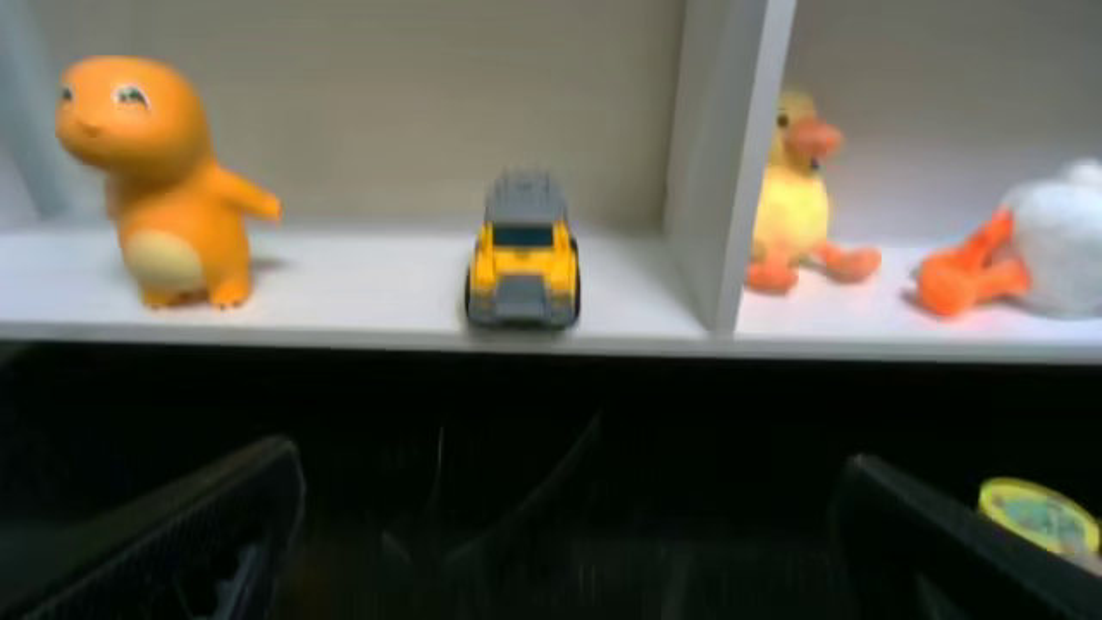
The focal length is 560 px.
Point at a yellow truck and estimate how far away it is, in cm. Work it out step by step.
Position in the image: (526, 272)
Edges: (476, 250), (577, 250)
Span in pixels = 577 − 476 = 101 px
Physical span ≈ 5.4 cm
Depth = focal length × physical span / span in pixels = 560 × 5.4 / 101 = 29.9 cm
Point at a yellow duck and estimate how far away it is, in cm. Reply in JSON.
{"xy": [794, 204], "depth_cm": 35.6}
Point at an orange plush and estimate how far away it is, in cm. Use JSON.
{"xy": [131, 119], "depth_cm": 26.7}
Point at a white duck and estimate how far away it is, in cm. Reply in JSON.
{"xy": [1027, 259], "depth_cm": 31.6}
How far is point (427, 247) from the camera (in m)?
0.420
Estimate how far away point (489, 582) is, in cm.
27.7
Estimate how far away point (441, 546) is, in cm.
29.6
